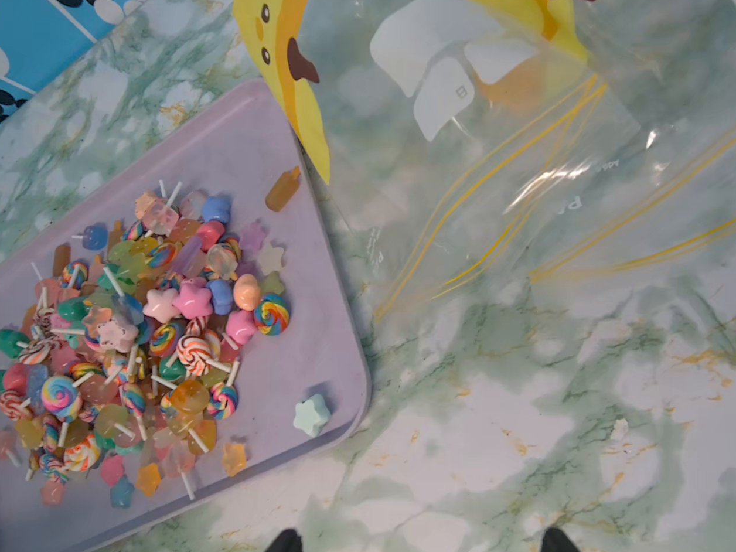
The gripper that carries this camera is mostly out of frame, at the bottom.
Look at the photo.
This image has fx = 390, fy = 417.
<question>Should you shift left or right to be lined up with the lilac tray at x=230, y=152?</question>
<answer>left</answer>
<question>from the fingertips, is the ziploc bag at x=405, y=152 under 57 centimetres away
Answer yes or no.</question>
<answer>yes</answer>
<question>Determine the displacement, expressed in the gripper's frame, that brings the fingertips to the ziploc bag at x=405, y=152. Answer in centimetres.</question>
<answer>left 0.5 centimetres; up 6.8 centimetres; forward 22.3 centimetres</answer>
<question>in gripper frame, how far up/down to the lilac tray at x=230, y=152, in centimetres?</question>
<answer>up 6.5 centimetres</answer>
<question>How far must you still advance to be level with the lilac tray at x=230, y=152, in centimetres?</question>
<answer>about 27.3 centimetres</answer>
